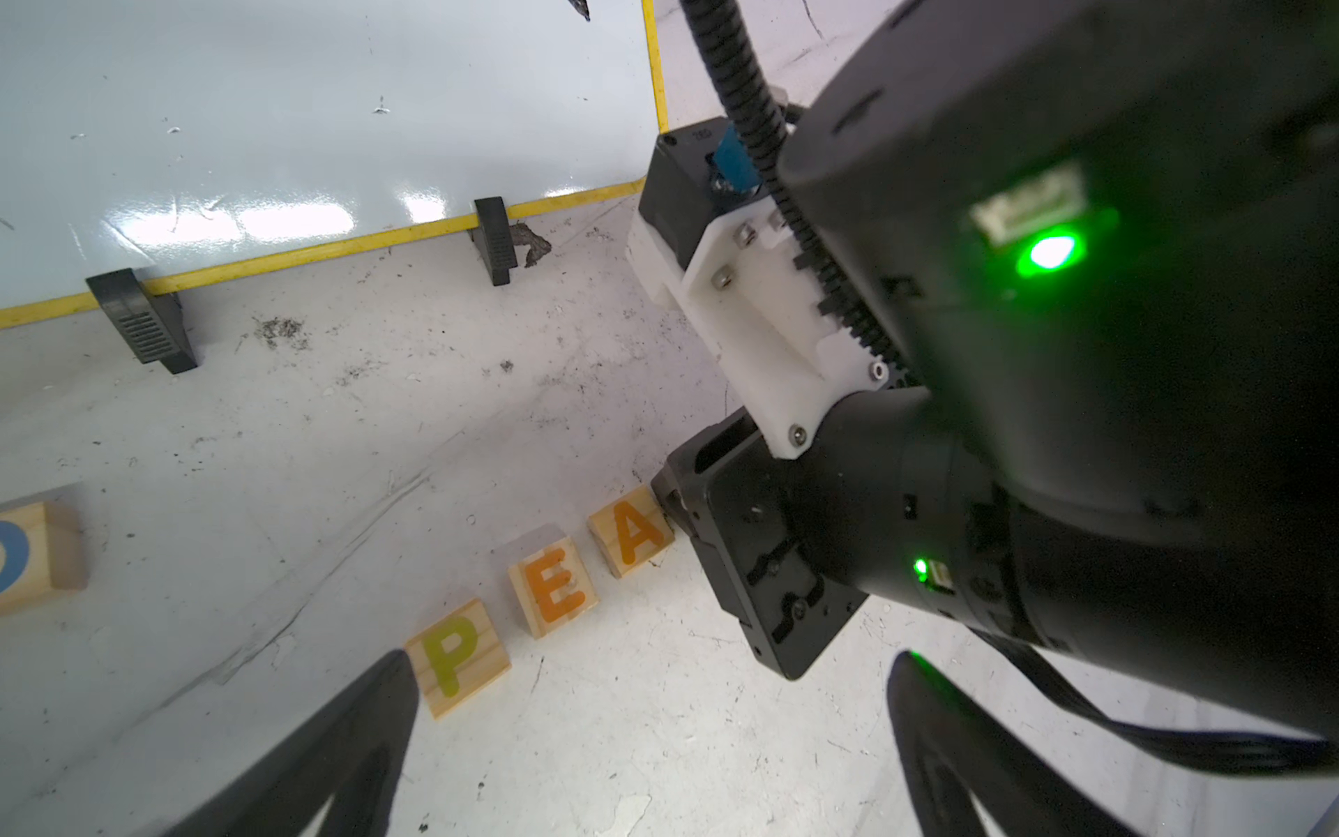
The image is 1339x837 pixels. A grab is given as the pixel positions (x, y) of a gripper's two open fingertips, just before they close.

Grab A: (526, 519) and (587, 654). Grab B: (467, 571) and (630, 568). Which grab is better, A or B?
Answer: A

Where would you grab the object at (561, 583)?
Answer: [[536, 525], [573, 650]]

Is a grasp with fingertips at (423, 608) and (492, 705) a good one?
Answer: Yes

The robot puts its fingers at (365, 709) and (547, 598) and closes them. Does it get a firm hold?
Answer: No

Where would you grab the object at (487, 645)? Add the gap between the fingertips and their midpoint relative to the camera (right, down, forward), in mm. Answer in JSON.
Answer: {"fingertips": [[432, 785], [482, 544]], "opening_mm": 82, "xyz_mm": [-80, 91, 189]}

